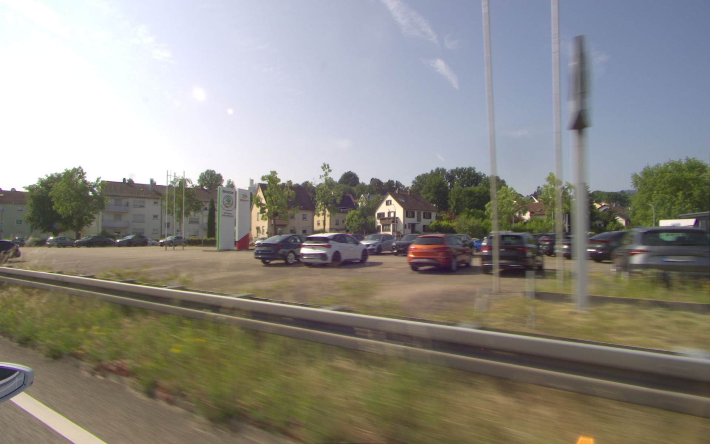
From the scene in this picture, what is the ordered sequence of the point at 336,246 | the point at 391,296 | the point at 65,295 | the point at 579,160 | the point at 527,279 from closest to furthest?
the point at 65,295 → the point at 579,160 → the point at 391,296 → the point at 527,279 → the point at 336,246

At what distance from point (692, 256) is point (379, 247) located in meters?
19.7

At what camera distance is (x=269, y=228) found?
69.3 m

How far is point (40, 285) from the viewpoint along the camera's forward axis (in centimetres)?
654

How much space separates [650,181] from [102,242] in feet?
295

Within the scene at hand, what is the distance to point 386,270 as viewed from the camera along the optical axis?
15.3m

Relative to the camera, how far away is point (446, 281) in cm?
1161

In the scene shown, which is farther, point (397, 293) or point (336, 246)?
point (336, 246)

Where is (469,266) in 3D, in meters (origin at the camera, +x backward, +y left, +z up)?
(-16.08, -5.05, -1.59)

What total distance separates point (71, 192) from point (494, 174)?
64907 millimetres

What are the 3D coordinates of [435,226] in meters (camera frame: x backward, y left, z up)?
(-73.96, -16.24, 0.46)

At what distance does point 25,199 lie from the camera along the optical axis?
3051 inches

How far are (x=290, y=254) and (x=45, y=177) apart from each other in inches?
2896

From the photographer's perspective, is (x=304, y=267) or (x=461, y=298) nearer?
(x=461, y=298)

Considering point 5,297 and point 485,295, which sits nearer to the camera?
point 5,297

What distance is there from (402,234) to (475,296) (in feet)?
206

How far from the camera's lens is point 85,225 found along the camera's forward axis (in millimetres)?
69501

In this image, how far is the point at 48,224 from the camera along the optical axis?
2582 inches

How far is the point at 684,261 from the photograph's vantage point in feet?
25.4

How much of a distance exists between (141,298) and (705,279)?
10041 mm

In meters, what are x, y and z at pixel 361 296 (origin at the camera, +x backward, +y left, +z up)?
(-9.79, -0.17, -1.77)

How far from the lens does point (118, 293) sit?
205 inches

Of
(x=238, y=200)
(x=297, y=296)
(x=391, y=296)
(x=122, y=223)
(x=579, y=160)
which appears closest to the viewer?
(x=579, y=160)
